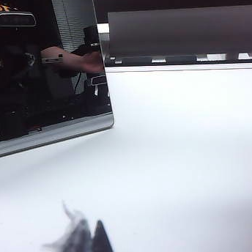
Where does the tablet at x=6, y=64 sit laterally compared with the fingertips? -> 10.2 centimeters to the left
Teleop check — nudging the hand 10 centimeters forward, would it still be short of the tablet at x=6, y=64? (Y/N) -> Y
